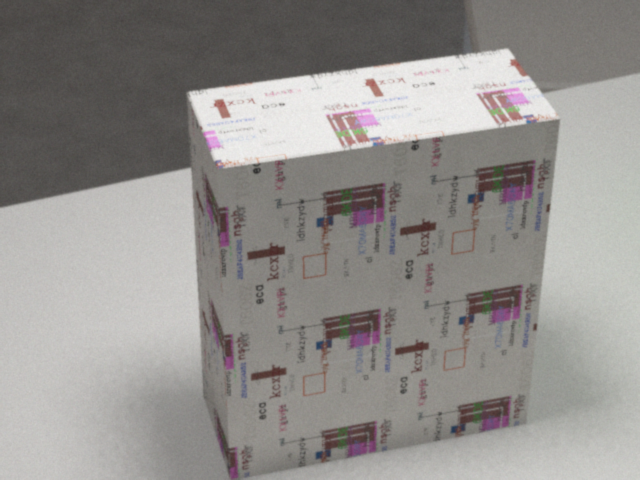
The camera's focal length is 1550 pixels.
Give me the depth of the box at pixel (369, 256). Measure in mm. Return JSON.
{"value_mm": 706}
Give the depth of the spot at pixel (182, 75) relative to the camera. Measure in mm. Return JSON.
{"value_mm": 2960}
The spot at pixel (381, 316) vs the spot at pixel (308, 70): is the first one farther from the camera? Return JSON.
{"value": false}
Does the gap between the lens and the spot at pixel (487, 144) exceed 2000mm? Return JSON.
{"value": false}
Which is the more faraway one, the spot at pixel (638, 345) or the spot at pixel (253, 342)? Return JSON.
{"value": "spot at pixel (638, 345)"}
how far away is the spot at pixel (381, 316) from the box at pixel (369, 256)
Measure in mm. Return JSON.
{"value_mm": 37}
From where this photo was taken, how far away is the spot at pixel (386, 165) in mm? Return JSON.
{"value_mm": 679}
